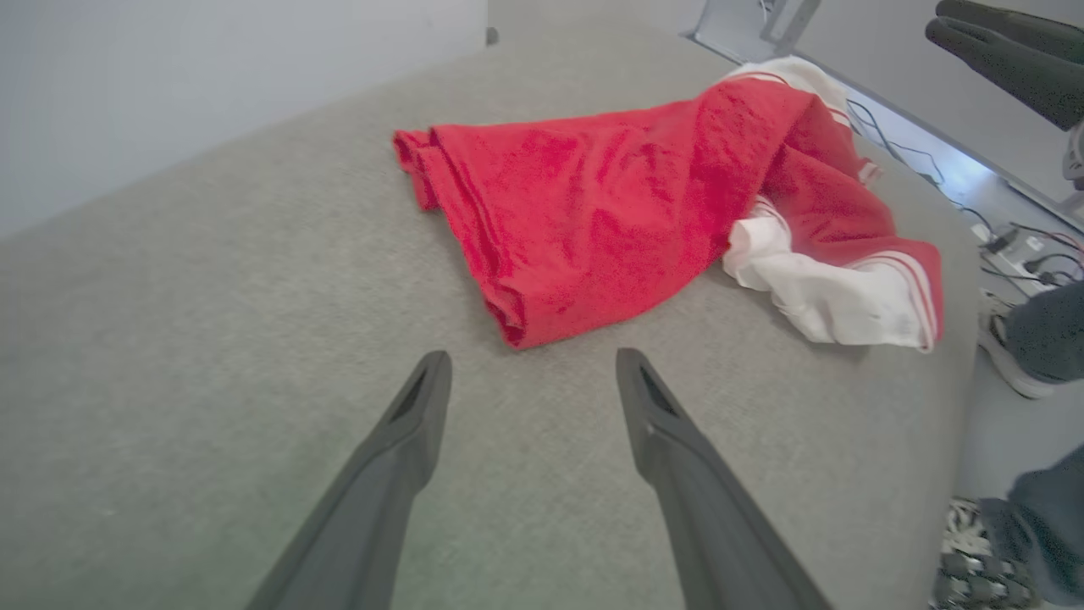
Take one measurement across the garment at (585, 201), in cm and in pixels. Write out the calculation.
Physical size ≈ 28.1 cm
Opposite edges: (418, 201), (882, 203)
Apparent size = √((882 − 418)² + (203 − 201)²) = 464 px
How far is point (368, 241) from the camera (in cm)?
21.7
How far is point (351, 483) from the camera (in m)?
0.067
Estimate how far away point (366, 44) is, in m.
0.464
